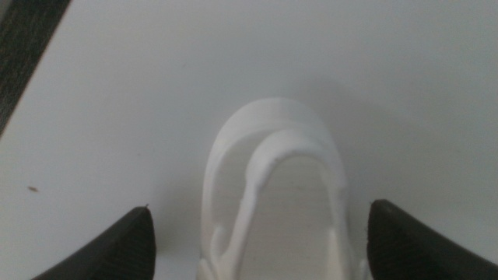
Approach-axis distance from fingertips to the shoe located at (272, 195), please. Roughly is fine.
2 centimetres.
